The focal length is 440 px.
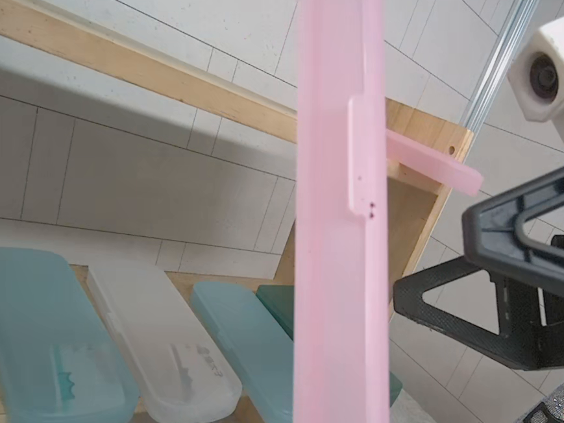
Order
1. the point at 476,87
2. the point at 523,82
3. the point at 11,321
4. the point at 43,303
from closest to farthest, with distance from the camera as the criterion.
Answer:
the point at 523,82 < the point at 11,321 < the point at 43,303 < the point at 476,87

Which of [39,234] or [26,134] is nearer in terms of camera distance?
[26,134]

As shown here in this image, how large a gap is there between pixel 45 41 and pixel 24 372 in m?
0.19

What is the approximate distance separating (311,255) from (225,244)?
630 mm

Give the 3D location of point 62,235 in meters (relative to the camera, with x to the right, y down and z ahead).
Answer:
(-0.271, 0.034, 0.602)

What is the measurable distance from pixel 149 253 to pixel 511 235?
23.53 inches

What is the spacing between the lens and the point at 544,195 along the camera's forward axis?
0.13 m

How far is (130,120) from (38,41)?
1.214 feet

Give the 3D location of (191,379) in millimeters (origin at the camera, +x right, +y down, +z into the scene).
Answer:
(-67, 121, 332)

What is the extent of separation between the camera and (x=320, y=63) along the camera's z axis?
0.355ft

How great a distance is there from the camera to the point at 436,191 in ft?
1.33

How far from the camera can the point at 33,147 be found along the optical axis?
0.55 meters

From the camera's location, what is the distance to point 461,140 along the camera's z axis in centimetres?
40.4

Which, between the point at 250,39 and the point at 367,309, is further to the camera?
the point at 250,39

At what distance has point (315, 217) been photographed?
3.94 inches

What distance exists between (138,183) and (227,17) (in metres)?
0.23

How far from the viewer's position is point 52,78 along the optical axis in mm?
536

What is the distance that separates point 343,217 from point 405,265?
0.36 meters

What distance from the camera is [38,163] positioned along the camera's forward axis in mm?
562

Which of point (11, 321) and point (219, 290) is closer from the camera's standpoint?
point (11, 321)

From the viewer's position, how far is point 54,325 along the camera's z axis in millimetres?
341

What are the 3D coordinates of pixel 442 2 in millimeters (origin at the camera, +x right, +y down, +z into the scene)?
(272, -320, 741)

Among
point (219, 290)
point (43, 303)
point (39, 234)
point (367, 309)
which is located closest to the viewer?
point (367, 309)
